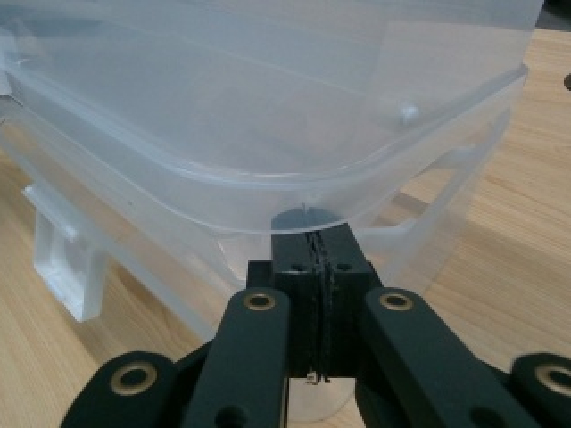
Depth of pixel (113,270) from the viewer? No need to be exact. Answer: 11in
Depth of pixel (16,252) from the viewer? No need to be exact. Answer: 13in
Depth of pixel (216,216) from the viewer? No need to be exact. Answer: 4in
